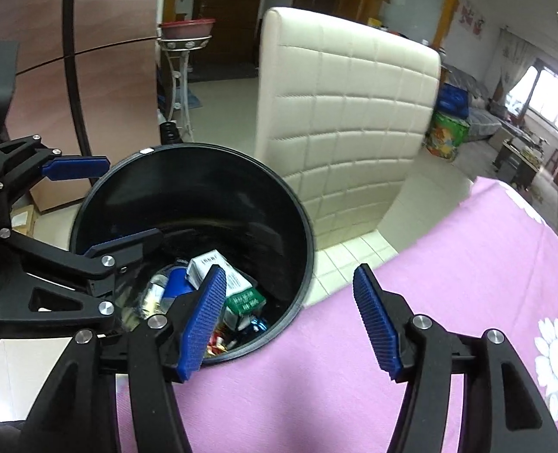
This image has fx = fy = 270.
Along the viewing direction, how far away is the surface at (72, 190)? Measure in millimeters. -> 1120
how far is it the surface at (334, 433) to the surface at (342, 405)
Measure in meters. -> 0.022
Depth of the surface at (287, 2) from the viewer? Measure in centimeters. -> 255.0
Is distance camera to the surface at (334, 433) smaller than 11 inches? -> Yes
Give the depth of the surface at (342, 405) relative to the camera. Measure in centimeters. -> 14.9
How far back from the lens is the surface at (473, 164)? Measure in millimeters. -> 2344
